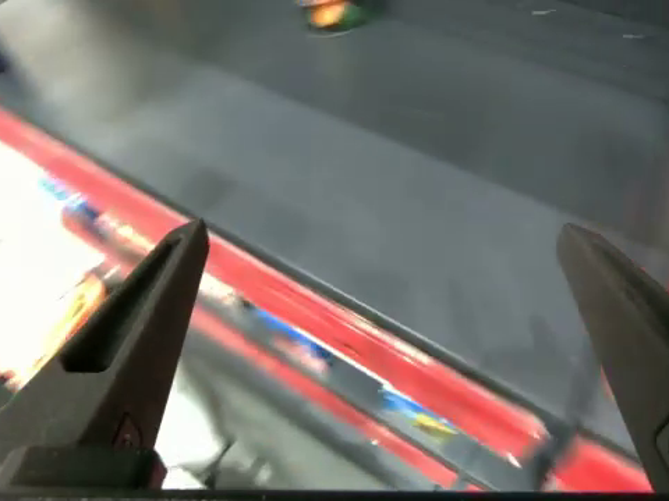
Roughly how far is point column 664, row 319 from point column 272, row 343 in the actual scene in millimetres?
~621 millimetres
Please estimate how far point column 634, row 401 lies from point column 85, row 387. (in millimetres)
Somewhere around 101 millimetres.
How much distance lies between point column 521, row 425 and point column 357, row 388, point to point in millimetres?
Straight line: 389 millimetres.
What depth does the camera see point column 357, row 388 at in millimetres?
That's 634 millimetres.
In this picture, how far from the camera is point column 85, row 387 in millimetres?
It's about 74 millimetres away.
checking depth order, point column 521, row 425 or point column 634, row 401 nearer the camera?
I'd say point column 634, row 401.
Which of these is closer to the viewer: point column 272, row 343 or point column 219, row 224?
The closer one is point column 219, row 224.
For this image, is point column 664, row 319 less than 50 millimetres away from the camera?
no
